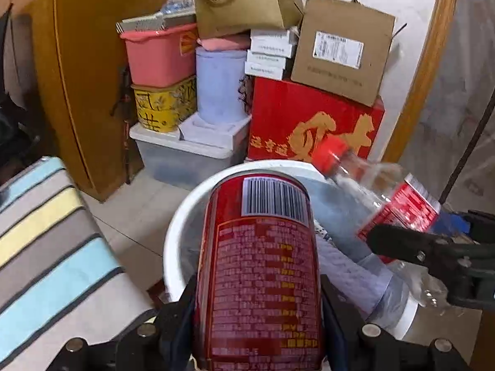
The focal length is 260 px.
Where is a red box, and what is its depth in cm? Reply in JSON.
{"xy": [292, 116], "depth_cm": 72.4}
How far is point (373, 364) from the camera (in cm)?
6.3
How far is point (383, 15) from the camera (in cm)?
41.4
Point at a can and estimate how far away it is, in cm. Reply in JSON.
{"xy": [257, 306], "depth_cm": 8.0}
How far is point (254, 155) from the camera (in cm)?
87.9
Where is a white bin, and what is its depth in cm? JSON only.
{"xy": [179, 162], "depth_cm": 87.4}
